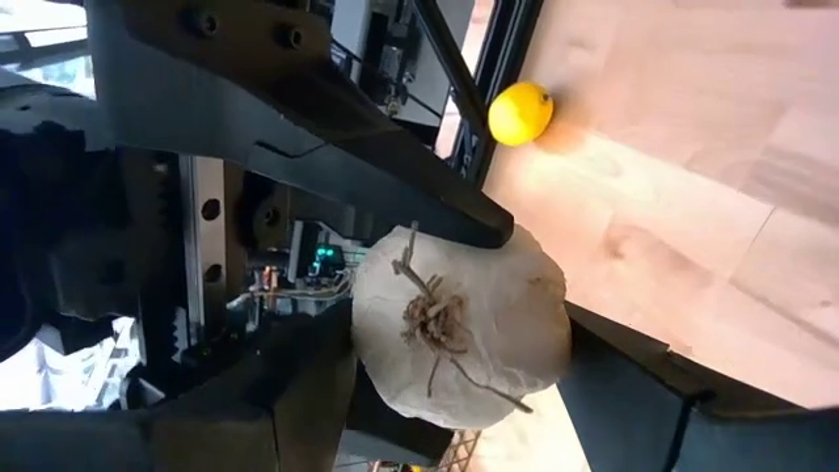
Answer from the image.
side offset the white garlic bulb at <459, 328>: 0.3 centimeters to the left
